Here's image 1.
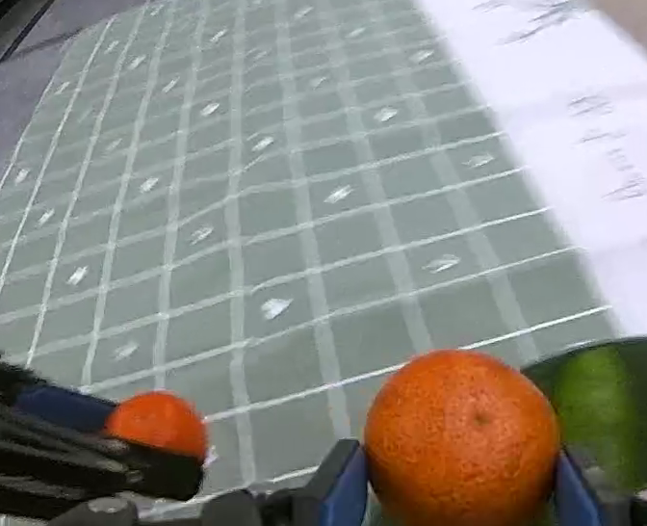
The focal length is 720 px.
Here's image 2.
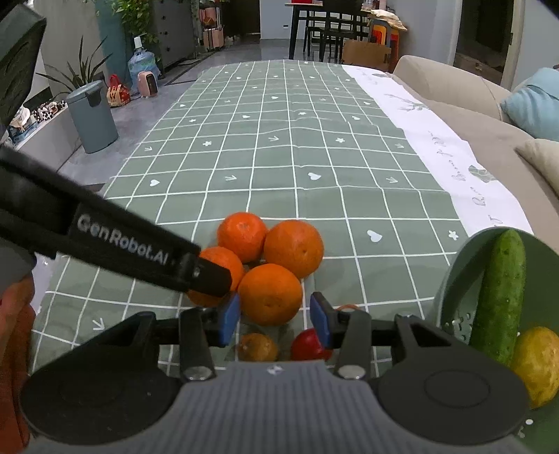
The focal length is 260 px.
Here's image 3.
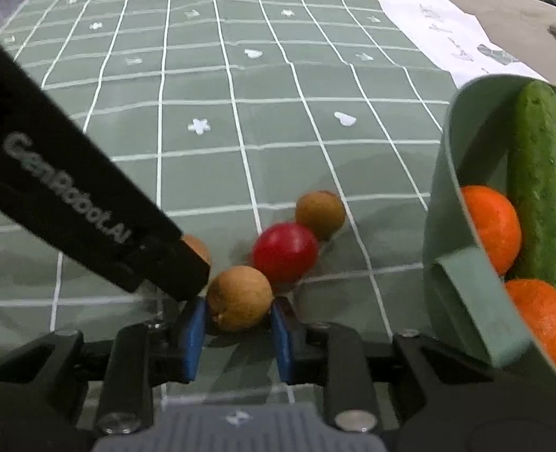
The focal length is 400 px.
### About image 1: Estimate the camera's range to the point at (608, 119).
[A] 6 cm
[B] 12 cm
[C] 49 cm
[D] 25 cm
[C] 49 cm

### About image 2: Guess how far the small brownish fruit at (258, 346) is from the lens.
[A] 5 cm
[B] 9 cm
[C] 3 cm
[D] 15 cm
[D] 15 cm

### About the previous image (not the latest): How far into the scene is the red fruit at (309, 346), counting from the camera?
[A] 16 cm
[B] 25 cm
[A] 16 cm

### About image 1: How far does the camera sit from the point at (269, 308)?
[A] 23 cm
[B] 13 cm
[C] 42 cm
[C] 42 cm

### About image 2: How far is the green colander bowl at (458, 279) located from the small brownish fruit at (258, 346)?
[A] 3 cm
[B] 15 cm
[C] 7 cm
[B] 15 cm

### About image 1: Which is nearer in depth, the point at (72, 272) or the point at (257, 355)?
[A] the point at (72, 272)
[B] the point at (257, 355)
[B] the point at (257, 355)

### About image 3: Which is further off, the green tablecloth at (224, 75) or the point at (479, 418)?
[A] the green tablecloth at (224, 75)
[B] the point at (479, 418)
[A] the green tablecloth at (224, 75)

